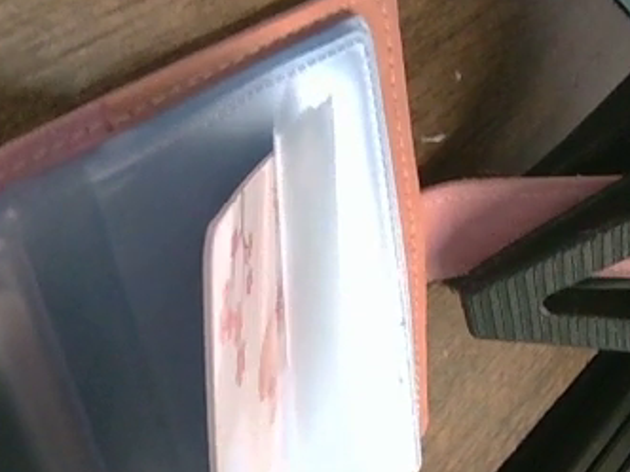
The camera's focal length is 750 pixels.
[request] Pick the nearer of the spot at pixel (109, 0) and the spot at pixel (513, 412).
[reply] the spot at pixel (109, 0)
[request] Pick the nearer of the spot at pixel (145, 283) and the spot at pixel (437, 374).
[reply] the spot at pixel (145, 283)
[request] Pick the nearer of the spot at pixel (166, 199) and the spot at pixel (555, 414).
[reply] the spot at pixel (166, 199)
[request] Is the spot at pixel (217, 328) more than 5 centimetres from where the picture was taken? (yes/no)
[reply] yes
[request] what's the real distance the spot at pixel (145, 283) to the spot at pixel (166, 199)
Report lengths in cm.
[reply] about 1.1 centimetres
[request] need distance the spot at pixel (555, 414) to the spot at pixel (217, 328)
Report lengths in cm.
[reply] about 21.8 centimetres
